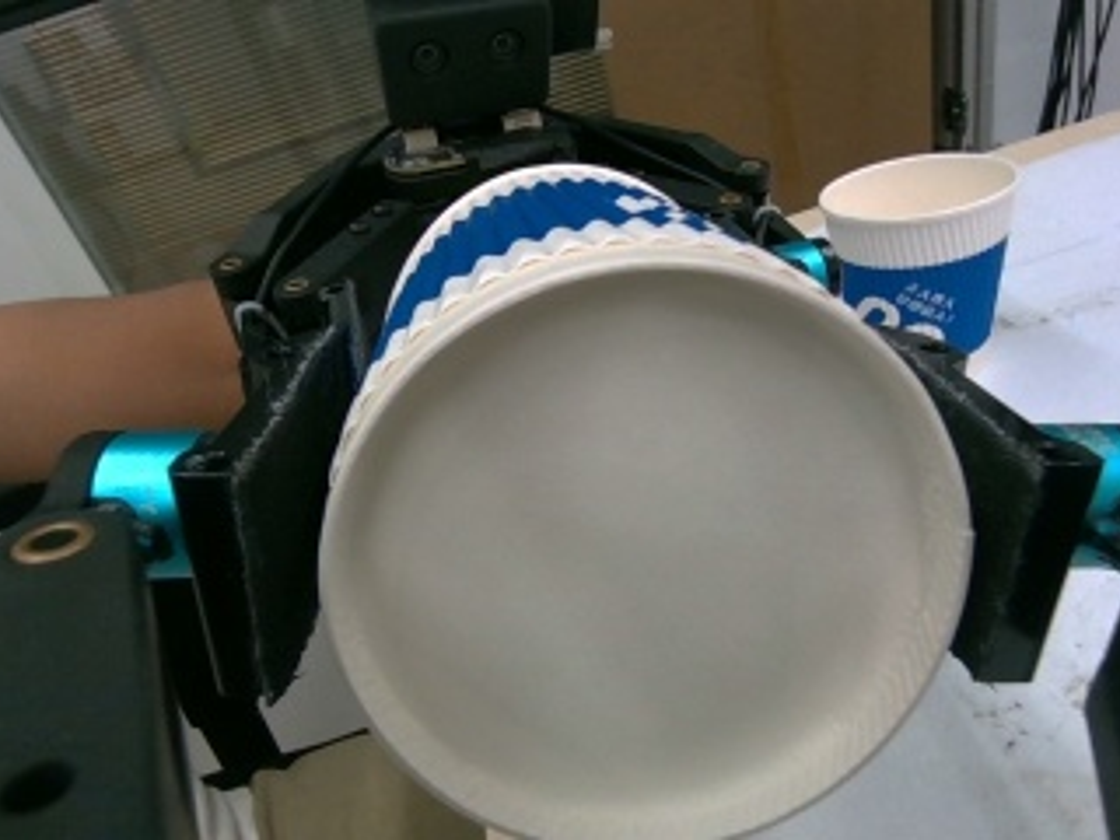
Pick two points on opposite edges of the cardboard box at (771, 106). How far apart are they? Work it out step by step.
Physical span ≈ 77.0 cm
Edges: (614, 106), (932, 106)
Apparent span = 932 − 614 = 318 px
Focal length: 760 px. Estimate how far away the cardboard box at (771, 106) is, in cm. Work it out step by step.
Depth = focal length × physical span ÷ apparent span = 760 × 77.0 ÷ 318 = 184.0 cm
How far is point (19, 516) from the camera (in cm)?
43.2
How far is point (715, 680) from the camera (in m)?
0.081
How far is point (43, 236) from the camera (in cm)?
183.0
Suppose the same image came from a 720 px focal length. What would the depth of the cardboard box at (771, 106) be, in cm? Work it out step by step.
Depth = focal length × physical span ÷ apparent span = 720 × 77.0 ÷ 318 = 174.3 cm
